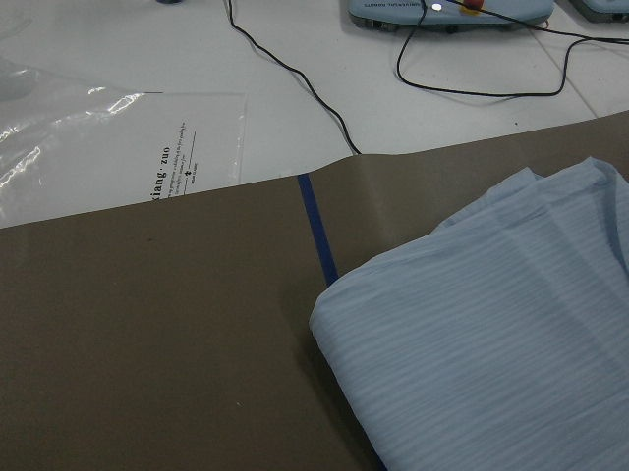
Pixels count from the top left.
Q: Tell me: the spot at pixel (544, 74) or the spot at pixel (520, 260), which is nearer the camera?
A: The spot at pixel (520, 260).
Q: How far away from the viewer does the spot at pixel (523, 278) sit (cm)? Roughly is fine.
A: 35 cm.
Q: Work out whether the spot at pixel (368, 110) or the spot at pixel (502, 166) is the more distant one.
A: The spot at pixel (368, 110).
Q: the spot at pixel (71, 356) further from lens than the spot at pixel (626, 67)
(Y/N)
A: N.
